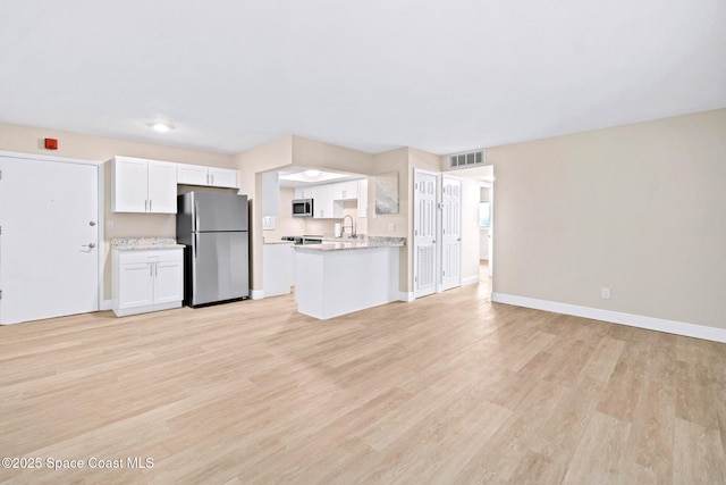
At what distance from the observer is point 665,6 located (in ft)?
6.31

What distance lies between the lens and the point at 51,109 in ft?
11.8

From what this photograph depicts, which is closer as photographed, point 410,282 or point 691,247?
point 691,247

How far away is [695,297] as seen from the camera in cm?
370

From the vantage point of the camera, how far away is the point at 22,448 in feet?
6.00

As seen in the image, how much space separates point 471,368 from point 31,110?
5.25m

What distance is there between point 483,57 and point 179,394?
3.34 m

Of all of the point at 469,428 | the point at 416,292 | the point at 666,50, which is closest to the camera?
the point at 469,428

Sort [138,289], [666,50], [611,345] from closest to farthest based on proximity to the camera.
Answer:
[666,50] < [611,345] < [138,289]

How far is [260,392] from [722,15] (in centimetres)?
383

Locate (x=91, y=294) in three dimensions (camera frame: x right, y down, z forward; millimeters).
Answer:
(-3793, 729, 4641)

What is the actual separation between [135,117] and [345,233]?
4.98m

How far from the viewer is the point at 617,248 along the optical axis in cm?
419

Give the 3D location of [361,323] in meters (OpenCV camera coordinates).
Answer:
(-0.02, 1.01, 4.18)

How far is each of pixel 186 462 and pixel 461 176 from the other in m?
6.06

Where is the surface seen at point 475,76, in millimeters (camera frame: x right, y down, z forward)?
(954, -1399, 2809)

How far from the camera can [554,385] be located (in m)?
2.56

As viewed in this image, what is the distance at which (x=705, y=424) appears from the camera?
81.7 inches

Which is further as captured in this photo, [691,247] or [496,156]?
[496,156]

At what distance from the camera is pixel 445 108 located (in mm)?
3566

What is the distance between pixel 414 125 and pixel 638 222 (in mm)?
2962

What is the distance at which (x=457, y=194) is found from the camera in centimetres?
645

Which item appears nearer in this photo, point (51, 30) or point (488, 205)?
point (51, 30)
